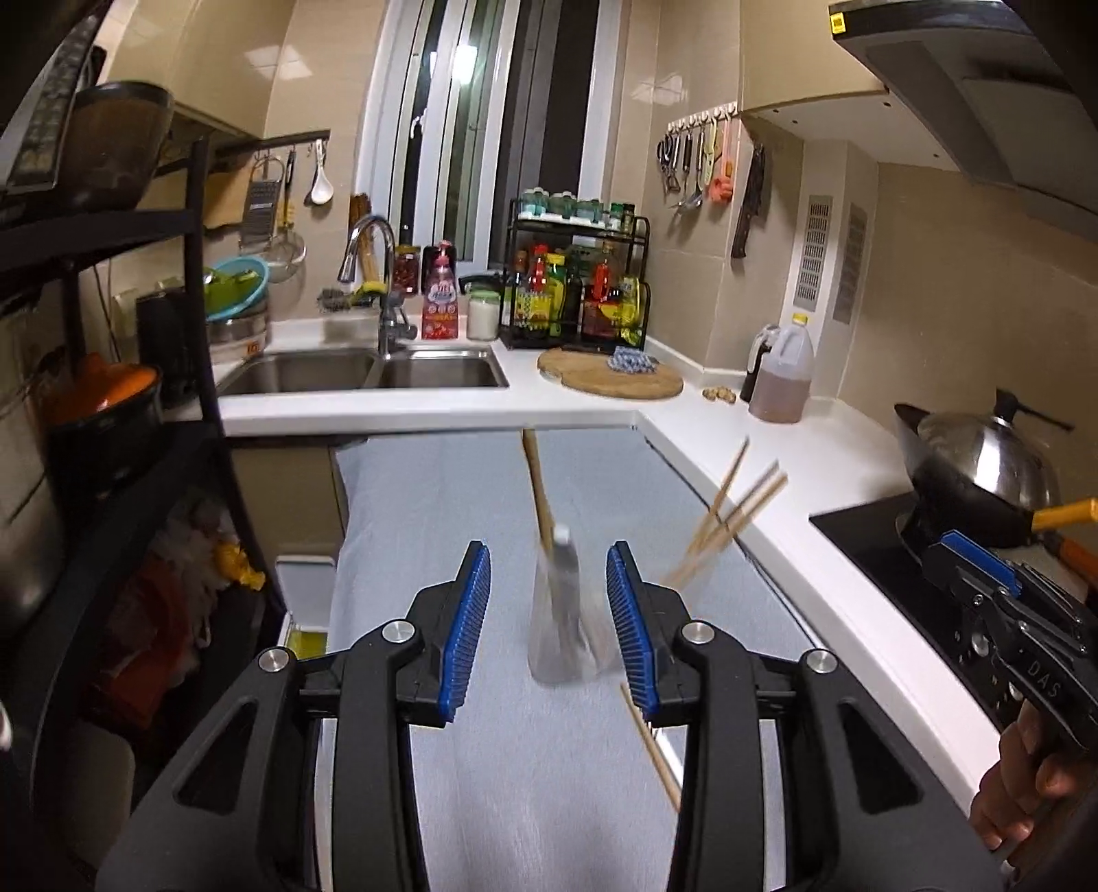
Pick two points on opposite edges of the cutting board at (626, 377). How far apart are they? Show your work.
True size ≈ 33.7 cm
Opposite edges: (538, 365), (682, 386)
Size in pixels = √((682 − 538)² + (386 − 365)²) = 146 px
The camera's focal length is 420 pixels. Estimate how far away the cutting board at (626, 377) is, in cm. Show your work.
Depth = focal length × true size ÷ size in pixels = 420 × 33.7 ÷ 146 = 96.9 cm
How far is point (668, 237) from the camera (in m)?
1.038
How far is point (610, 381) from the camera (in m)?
0.902
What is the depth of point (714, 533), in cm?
30.9
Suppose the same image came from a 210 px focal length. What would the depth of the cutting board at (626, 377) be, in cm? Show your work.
Depth = focal length × true size ÷ size in pixels = 210 × 33.7 ÷ 146 = 48.5 cm
